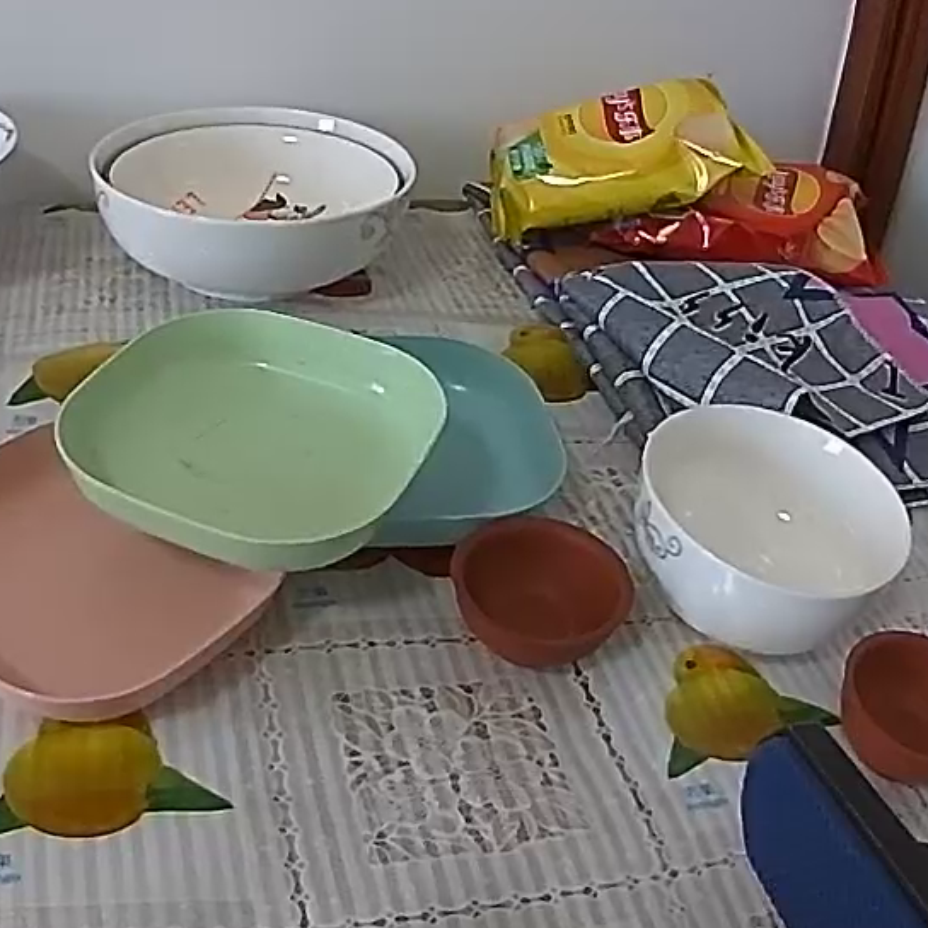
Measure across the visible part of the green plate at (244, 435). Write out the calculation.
Actual size ~ 14.2 cm
Edge pixels: (78, 385), (409, 482)
Apparent size = sqrt((409 - 78)**2 + (482 - 385)**2) = 345 px
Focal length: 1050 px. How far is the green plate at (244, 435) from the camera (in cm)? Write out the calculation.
Distance from the camera = focal length * actual size / apparent size = 1050 * 14.2 / 345 = 43.2 cm
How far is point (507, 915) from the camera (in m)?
0.307
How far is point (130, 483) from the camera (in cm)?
41.7
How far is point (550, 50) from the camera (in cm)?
73.3
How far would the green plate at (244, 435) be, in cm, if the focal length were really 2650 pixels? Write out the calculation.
Distance from the camera = focal length * actual size / apparent size = 2650 * 14.2 / 345 = 109.1 cm
